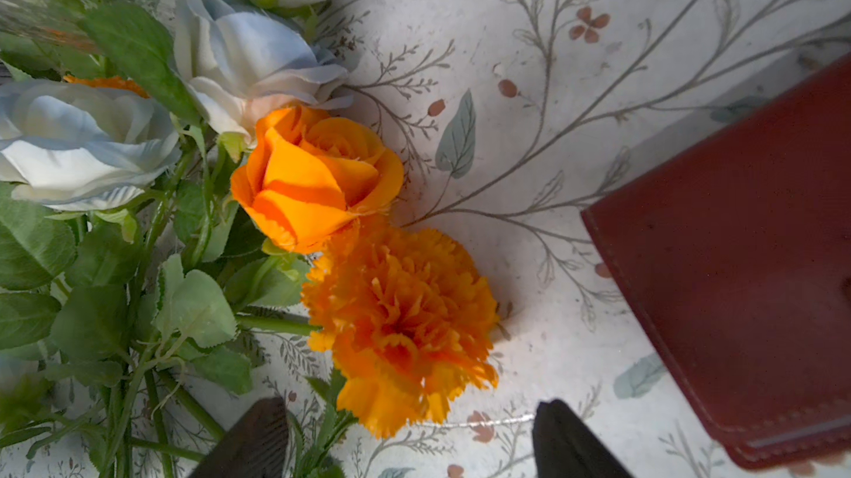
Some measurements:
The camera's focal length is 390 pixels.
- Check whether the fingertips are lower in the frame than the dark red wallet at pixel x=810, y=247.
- Yes.
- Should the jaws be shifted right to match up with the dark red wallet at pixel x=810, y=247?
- Yes.
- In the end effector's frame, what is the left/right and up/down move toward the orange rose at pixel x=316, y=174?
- Go 3.5 cm left and 3.2 cm up.
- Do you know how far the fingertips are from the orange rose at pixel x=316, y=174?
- Distance is 8.1 cm.
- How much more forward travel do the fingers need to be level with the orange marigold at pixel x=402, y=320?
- 3.6 cm more.
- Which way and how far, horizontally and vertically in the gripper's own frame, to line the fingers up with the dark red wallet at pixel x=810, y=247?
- Shift 9.5 cm right and 3.5 cm up.
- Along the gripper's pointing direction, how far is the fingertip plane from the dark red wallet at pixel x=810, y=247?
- About 1.7 cm along the axis.
